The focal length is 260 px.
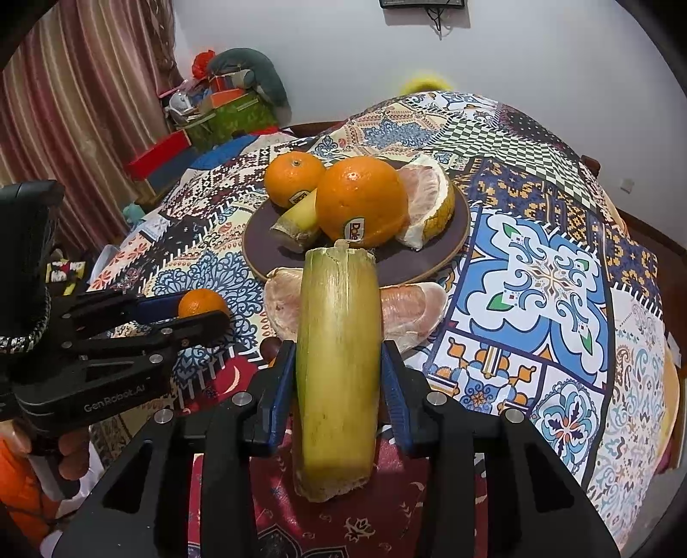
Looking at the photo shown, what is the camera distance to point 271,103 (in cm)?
133.7

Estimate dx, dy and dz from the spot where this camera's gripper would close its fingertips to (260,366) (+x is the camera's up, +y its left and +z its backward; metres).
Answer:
(-0.014, 0.048, -0.026)

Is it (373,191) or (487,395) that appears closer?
(487,395)

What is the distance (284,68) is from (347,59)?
411 mm

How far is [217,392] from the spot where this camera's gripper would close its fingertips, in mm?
81

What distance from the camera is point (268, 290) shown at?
0.495ft

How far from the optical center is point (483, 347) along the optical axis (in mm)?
128

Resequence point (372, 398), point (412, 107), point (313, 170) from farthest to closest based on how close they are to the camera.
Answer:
point (412, 107)
point (313, 170)
point (372, 398)

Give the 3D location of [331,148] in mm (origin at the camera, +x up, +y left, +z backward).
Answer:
(215, 7, -382)

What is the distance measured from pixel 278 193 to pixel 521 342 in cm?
22.2

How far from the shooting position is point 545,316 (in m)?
0.13

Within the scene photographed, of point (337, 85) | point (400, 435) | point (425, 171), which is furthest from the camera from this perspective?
point (337, 85)

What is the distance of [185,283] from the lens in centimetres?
21.5

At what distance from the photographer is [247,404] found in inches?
2.88

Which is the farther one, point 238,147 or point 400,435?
point 238,147

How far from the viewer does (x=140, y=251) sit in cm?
32.8

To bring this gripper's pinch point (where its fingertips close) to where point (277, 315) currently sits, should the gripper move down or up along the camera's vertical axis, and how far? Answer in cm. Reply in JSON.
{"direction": "up", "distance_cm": 1.9}

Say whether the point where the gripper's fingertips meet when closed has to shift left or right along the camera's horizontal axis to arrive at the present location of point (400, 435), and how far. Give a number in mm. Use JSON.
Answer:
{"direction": "right", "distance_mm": 18}

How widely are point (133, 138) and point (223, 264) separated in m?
1.77

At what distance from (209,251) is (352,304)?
18.8 centimetres

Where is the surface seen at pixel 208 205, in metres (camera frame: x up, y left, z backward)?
(0.097, 0.156, -0.288)

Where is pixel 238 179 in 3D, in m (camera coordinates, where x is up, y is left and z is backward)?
(0.139, 0.128, -0.314)

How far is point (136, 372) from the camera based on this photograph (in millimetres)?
85

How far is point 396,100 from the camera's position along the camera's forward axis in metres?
0.49

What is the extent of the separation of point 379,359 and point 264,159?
34.3 cm

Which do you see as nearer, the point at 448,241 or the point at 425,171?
the point at 448,241

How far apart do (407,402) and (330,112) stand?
165.2cm
